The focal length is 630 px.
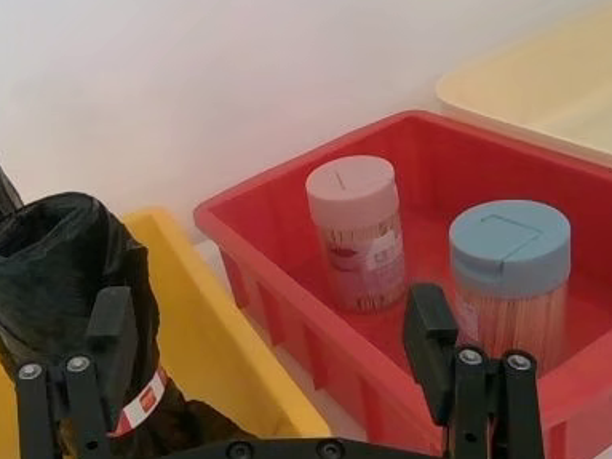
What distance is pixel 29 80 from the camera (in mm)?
402

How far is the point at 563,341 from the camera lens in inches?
12.08

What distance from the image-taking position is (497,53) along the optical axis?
51.7 cm

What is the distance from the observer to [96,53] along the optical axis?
413 mm

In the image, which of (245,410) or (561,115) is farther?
(561,115)

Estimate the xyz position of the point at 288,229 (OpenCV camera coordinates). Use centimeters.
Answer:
(-1.3, 0.0, 42.7)

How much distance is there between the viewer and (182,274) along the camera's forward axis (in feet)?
1.130

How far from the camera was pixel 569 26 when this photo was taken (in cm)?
54.5

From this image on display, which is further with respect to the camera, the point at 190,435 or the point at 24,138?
the point at 24,138

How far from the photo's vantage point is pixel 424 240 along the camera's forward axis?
0.434 m

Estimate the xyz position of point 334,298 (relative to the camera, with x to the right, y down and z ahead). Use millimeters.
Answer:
(17, 42, 384)

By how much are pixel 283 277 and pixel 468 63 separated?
0.285m

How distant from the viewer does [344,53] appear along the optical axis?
1.625 feet

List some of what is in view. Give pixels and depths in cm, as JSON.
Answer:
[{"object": "bag", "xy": [51, 267], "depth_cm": 18.0}]

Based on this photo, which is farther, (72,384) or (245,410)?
(245,410)

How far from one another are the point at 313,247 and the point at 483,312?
17.2cm

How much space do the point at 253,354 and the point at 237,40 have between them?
266 millimetres

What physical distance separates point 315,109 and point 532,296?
0.276 m
